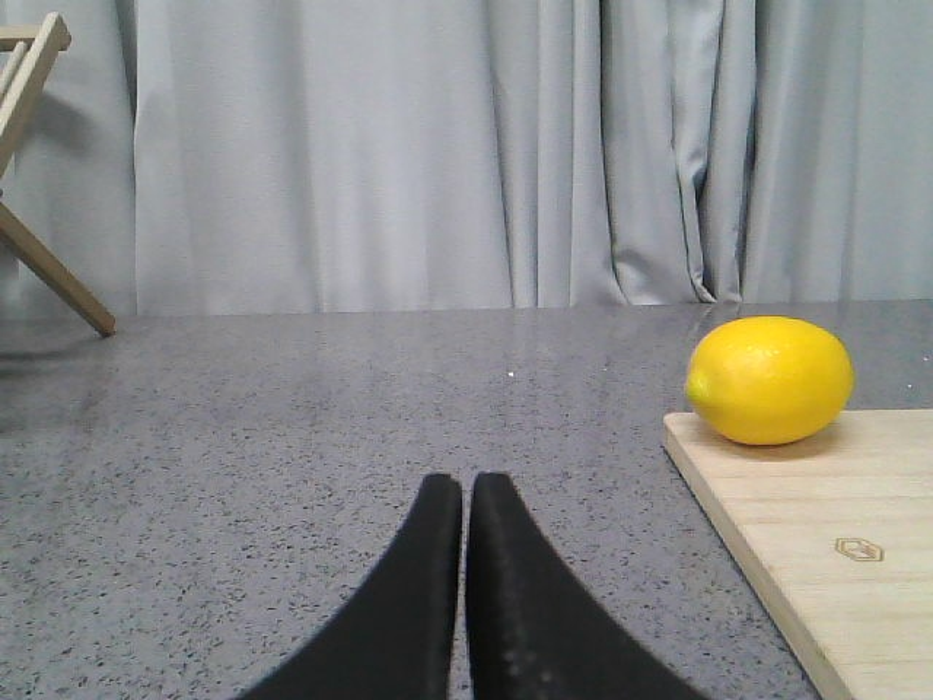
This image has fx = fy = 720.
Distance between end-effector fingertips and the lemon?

26.8 cm

